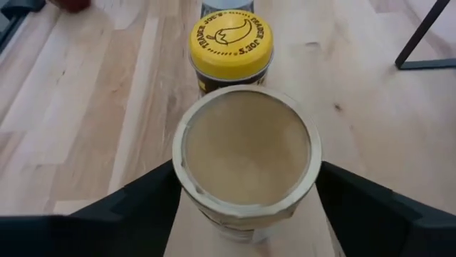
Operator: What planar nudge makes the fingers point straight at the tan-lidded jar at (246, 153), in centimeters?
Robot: left: 0.2; up: 0.2
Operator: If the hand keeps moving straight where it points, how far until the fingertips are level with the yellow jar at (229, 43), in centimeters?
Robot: 3.7
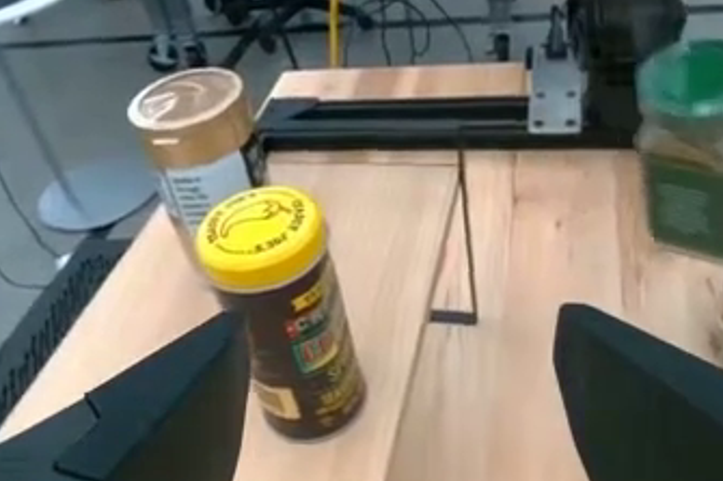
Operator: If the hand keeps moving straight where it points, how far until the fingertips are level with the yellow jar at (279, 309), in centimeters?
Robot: 13.5
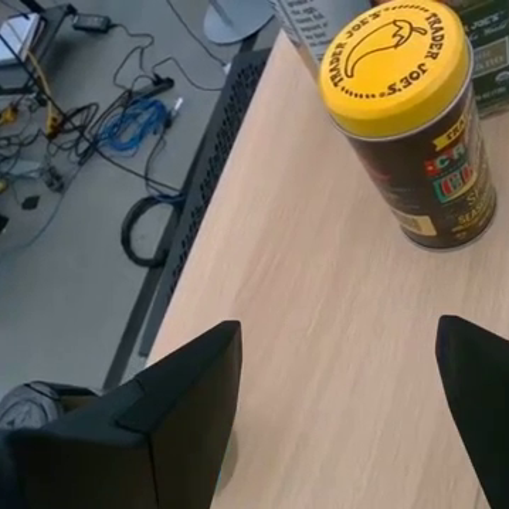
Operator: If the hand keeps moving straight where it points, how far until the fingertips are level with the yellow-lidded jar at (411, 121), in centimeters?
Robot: 5.1
